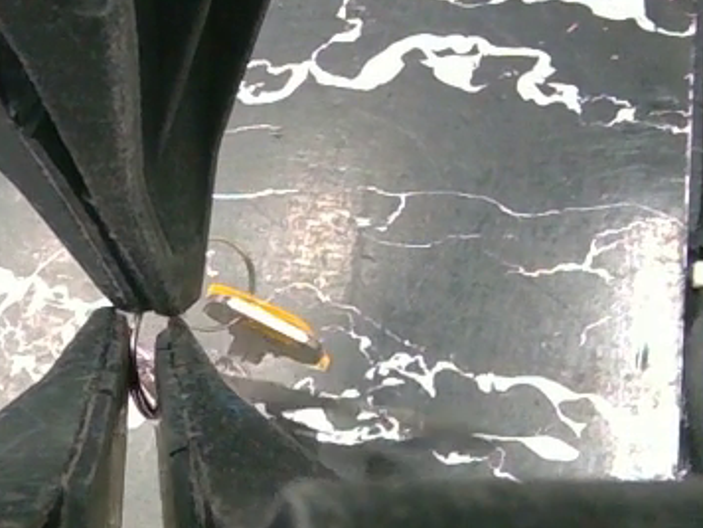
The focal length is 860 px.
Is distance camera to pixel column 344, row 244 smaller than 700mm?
Yes.
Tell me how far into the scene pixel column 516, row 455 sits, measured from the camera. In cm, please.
Approximately 29.0cm.
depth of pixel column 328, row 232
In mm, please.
Approximately 319mm.
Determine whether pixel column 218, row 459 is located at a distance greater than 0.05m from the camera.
Yes.
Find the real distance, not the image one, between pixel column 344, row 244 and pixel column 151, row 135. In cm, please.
Approximately 20.3cm.
